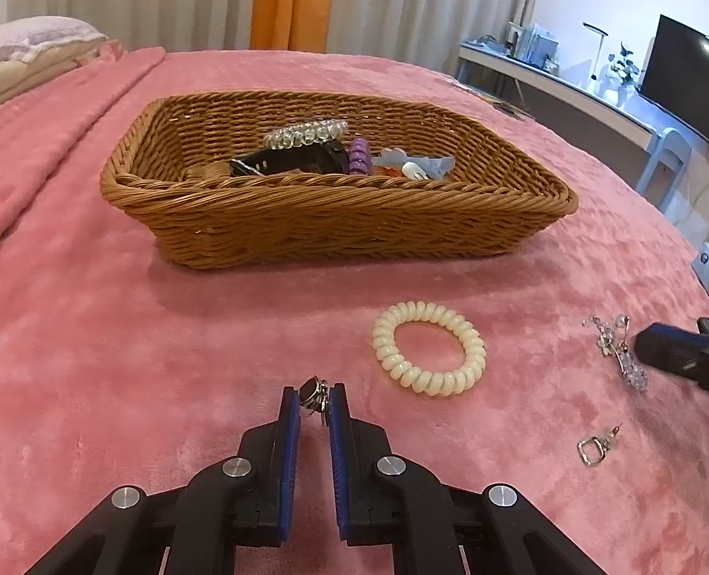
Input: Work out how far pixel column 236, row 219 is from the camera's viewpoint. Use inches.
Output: Approximately 5.6 in
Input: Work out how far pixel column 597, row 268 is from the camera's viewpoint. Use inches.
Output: Approximately 10.5 in
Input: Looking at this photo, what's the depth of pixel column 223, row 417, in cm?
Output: Approximately 11.9 cm
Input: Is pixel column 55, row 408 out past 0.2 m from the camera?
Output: No
